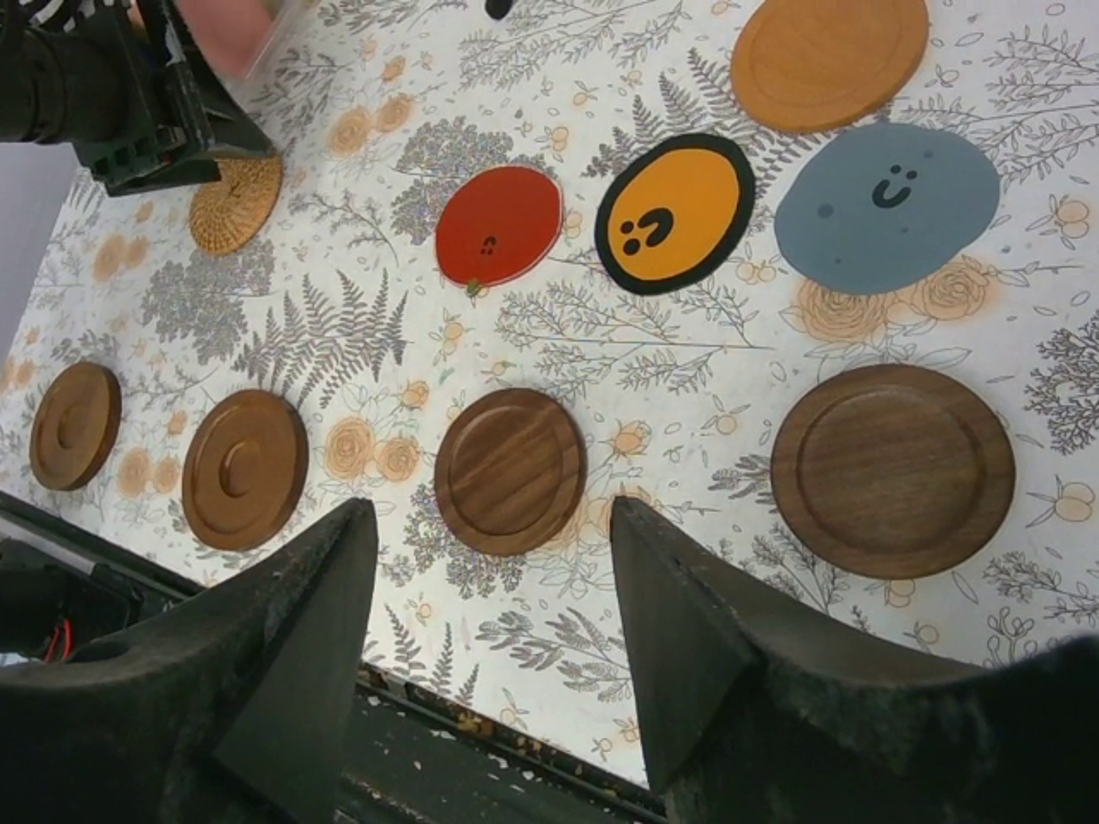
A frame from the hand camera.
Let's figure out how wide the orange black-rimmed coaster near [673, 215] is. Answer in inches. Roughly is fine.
About 4in.

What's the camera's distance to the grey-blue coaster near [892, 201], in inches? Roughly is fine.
About 13in.

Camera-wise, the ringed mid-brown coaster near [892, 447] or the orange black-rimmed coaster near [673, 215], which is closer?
The ringed mid-brown coaster.

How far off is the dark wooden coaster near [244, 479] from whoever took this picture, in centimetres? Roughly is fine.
About 49cm.

